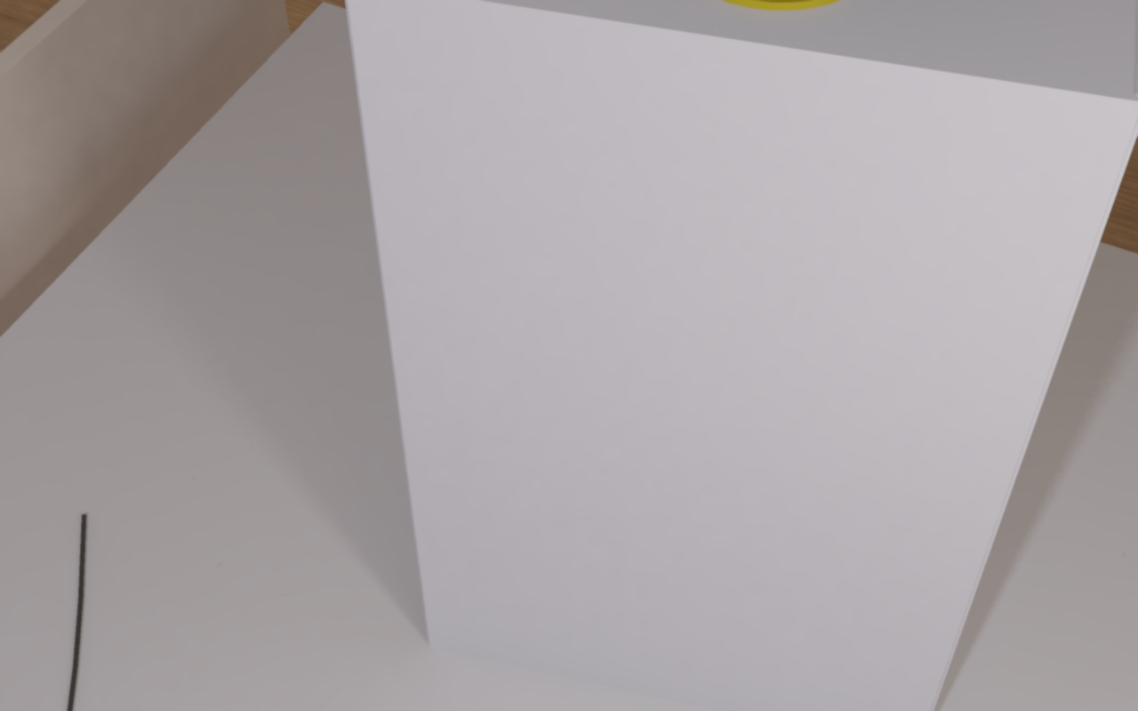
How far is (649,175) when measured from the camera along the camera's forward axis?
0.710m

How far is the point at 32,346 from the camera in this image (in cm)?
125.8

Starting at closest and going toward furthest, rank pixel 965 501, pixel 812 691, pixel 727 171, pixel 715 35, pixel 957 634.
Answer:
1. pixel 715 35
2. pixel 727 171
3. pixel 965 501
4. pixel 957 634
5. pixel 812 691

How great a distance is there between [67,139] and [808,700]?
2.564 feet

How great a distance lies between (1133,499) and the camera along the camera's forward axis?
1.160m

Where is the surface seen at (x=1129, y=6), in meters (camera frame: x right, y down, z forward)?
(0.232, -0.144, 0.658)

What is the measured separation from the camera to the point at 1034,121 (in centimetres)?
63.7

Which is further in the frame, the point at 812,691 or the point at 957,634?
the point at 812,691

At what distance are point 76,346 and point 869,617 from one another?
674mm

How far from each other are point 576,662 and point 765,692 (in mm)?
125

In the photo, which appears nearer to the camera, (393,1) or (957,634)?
(393,1)

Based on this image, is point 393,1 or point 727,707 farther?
point 727,707

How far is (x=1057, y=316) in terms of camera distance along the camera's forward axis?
0.713 meters

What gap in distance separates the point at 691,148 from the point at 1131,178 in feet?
6.253

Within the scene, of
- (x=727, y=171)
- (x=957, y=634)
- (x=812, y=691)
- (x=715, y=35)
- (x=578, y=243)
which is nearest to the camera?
(x=715, y=35)

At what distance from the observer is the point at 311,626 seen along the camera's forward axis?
109.0 centimetres

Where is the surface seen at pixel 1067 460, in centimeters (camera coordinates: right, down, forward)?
(37.1, 7.8, 118.3)

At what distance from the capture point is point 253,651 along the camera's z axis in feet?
3.534

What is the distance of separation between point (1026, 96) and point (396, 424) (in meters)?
0.674

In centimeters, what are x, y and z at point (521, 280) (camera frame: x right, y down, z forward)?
(-2.3, -3.7, 78.3)

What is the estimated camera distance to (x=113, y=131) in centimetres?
140.5

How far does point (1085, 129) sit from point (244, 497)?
71.6 centimetres

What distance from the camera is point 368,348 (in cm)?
125.6
